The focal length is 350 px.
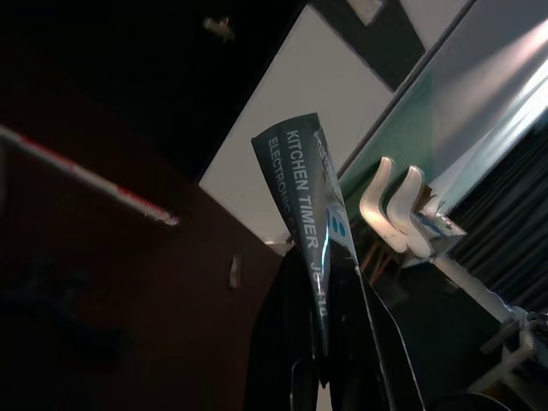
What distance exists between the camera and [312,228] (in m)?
0.08

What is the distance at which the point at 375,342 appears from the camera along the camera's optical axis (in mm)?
67

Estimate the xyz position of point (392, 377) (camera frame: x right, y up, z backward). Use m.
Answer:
(0.021, -0.031, -0.063)

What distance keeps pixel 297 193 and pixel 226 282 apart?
0.33 metres

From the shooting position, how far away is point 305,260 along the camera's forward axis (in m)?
0.08

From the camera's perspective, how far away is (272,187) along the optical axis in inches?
3.54

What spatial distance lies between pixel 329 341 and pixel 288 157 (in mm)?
44

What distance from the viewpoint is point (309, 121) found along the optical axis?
9.3 cm

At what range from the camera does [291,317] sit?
0.07 m

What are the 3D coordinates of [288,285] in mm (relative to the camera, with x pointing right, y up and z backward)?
(2, -18, -79)

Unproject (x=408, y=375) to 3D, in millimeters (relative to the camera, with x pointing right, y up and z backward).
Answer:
(24, -31, -64)

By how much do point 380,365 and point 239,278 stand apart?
1.175ft

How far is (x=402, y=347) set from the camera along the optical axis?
68mm

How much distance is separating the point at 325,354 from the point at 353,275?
1.8 cm

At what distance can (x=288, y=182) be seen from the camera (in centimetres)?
8.6

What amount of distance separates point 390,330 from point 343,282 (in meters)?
0.01
